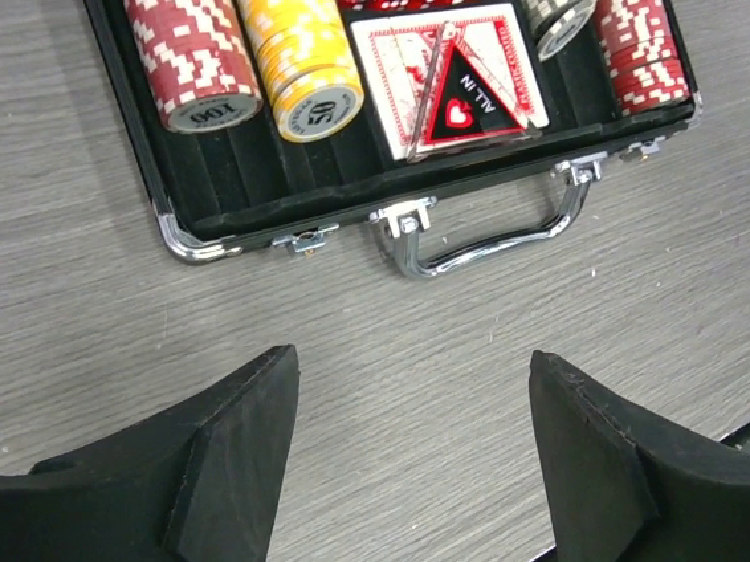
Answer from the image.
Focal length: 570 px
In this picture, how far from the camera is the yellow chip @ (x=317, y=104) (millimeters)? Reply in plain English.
The distance from the camera to the yellow chip @ (x=317, y=104) comes out to 235 millimetres.
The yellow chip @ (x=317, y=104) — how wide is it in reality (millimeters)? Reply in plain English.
Measured across, the yellow chip @ (x=317, y=104) comes to 39 millimetres.
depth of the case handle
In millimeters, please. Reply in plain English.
In camera coordinates, the case handle has a depth of 250 millimetres.
